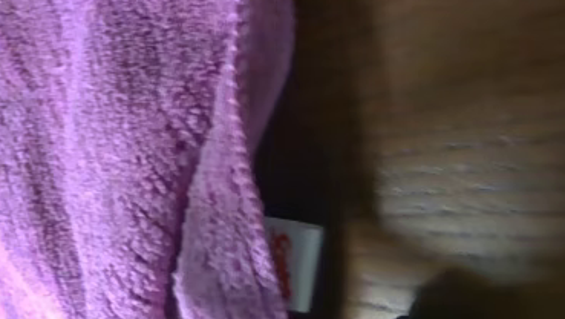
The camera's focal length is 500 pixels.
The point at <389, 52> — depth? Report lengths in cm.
Roughly 9.2 cm.
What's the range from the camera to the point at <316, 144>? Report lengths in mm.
Roughly 104 mm.
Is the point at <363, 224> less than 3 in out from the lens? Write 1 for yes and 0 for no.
0
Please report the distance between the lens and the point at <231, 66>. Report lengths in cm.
Maybe 8.4 cm.
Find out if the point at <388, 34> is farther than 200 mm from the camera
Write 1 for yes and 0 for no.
0
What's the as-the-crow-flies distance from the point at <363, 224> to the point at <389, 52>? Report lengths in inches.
Somewhere around 1.3 in.
